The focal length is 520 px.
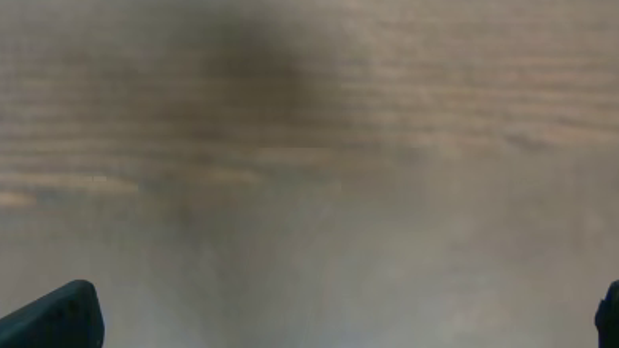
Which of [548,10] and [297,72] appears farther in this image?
[548,10]

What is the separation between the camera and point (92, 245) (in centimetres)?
30.9

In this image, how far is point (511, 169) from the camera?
0.345 metres

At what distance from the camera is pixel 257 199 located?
0.325 m

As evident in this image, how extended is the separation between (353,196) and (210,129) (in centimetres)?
10.1

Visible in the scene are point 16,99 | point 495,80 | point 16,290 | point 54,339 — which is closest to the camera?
point 54,339

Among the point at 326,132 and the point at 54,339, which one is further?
the point at 326,132

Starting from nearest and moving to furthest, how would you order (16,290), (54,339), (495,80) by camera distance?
1. (54,339)
2. (16,290)
3. (495,80)

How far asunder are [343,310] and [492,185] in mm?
129

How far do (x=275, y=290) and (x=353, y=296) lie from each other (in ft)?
0.152

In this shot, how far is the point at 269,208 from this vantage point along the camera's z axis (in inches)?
12.75

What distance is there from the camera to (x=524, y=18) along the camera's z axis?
0.379 metres

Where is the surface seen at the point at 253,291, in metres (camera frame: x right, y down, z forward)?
(-0.032, 0.068, 0.310)

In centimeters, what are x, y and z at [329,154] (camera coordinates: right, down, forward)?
(1.4, -1.3, 33.6)

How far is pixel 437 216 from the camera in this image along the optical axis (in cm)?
33.1

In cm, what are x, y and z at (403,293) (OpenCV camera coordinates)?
(5.8, 7.2, 31.7)

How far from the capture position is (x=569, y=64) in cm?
37.2

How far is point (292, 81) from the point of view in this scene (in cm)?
34.8

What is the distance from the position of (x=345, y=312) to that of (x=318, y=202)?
67 millimetres

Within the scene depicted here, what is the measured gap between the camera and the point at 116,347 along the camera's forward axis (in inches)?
11.67

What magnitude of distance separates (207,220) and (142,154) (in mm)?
58

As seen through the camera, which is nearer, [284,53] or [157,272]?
[157,272]

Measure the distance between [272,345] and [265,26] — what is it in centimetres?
20.8
